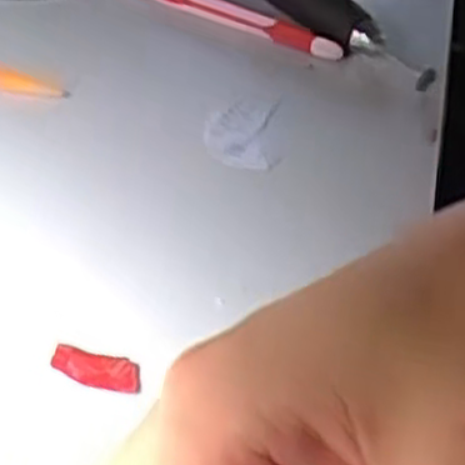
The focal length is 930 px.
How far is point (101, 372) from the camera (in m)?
0.299
